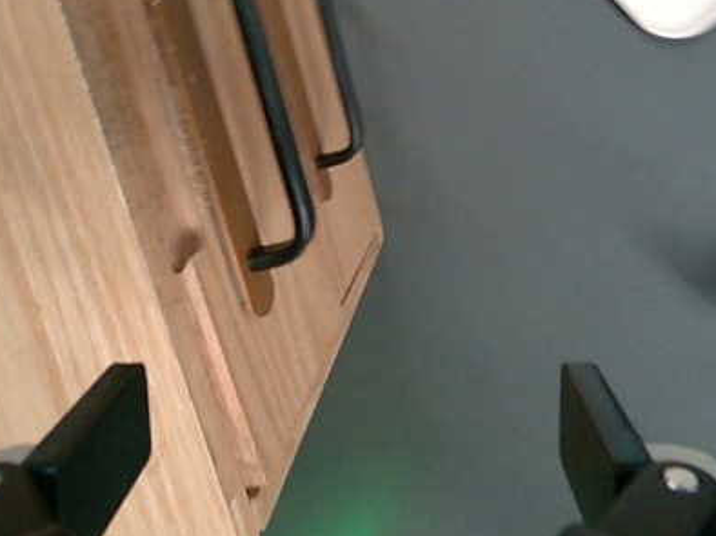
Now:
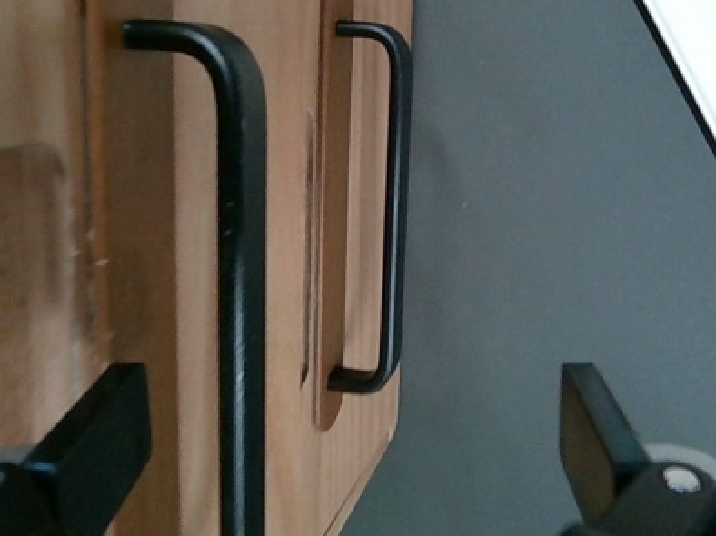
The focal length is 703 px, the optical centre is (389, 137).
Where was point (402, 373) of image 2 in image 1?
[375, 184]
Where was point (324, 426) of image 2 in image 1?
[324, 197]
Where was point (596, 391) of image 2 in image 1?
on the gripper
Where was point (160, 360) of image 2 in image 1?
[199, 89]
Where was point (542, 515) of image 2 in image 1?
[512, 260]
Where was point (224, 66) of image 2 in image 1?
out of view
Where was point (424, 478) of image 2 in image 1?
[417, 269]
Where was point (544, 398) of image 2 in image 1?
[485, 169]
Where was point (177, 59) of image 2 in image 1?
out of view
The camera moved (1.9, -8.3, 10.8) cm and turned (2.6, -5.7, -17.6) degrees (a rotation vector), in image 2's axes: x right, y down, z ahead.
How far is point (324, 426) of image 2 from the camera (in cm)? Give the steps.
In image 1: (324, 197)
Lens distortion: small
Without the rotation = (324, 197) rotated by (-2.6, 5.7, 17.6) degrees = (373, 217)
Disparity in y = 217 - 426 = -209 px
Pixels from centre = 217 - 137 = 80 px
Depth = (focal length × move down - pixels from centre × move ahead) / disparity = (703 × (-8.3) - 80 × 10.8) / (-209) = (-5834.9 - 864) / (-209) = -6698.9 / (-209) = 32.1 cm
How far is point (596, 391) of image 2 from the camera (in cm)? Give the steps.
In image 1: it moves with the camera, so can't triangulate
Depth by eye ≈ 12.4 cm
